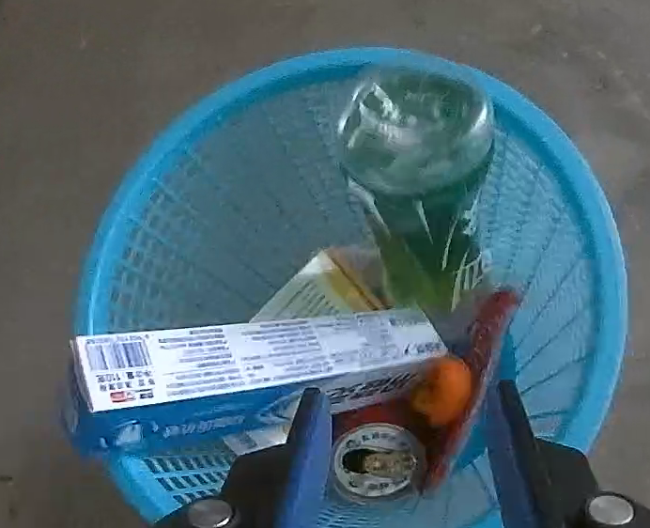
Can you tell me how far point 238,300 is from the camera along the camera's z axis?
37.1 centimetres

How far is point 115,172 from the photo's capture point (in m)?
0.597

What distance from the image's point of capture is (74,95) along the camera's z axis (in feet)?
2.189

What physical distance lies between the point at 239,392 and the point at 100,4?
71.0 centimetres

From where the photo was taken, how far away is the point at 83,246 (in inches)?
22.72

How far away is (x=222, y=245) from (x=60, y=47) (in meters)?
0.569

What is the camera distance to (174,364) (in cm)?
23.1

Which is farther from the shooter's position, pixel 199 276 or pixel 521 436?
pixel 199 276

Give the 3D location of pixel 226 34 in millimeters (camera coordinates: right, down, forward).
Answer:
(-117, -260, 621)

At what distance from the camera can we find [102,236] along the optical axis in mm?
285

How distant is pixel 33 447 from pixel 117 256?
0.352m

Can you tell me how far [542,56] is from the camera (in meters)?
0.499

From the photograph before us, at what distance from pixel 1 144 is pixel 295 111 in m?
0.573

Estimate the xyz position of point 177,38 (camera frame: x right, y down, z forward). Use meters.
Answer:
(-0.183, -0.267, 0.645)

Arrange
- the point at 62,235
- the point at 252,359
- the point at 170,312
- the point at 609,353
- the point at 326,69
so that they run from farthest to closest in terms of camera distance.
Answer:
1. the point at 62,235
2. the point at 170,312
3. the point at 326,69
4. the point at 252,359
5. the point at 609,353

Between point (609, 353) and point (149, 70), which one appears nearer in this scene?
point (609, 353)

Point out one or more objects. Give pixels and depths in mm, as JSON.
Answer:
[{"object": "blue basket", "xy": [576, 208], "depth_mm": 228}, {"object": "toothpaste box", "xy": [261, 377], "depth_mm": 244}]

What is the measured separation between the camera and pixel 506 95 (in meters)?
0.244
